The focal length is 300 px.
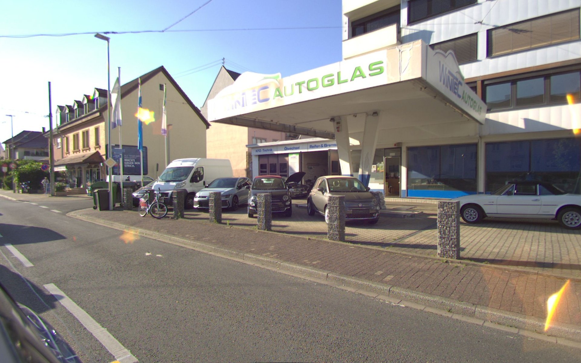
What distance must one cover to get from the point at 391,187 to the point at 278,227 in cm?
1291

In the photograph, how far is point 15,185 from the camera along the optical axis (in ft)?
120

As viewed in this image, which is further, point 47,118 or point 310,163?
point 47,118

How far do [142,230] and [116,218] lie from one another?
3511mm

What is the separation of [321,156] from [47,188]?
999 inches

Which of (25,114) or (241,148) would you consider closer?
(25,114)

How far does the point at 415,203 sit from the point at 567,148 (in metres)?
6.38

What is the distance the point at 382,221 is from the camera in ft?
32.3

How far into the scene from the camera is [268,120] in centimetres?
1342

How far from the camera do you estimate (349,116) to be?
13.1 meters

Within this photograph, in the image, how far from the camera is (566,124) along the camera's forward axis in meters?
12.1

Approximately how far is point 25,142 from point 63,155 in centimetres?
3704

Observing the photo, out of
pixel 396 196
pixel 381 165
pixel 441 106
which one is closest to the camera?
pixel 441 106

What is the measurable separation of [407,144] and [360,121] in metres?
4.26

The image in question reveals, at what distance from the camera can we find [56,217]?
45.1ft

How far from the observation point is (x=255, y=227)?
8.96 metres

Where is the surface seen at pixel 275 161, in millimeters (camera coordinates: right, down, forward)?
(-849, -1471, 24406)

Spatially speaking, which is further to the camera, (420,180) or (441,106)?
(420,180)

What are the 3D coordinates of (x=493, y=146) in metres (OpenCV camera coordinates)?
(9.83, -1.55, 14.29)

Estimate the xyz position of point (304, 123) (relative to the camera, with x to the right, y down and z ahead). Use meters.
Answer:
(0.91, -2.68, 14.62)

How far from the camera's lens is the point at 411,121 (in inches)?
568

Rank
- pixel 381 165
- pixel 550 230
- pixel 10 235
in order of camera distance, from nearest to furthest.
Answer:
1. pixel 550 230
2. pixel 10 235
3. pixel 381 165

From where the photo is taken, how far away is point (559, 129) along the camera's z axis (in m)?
12.5
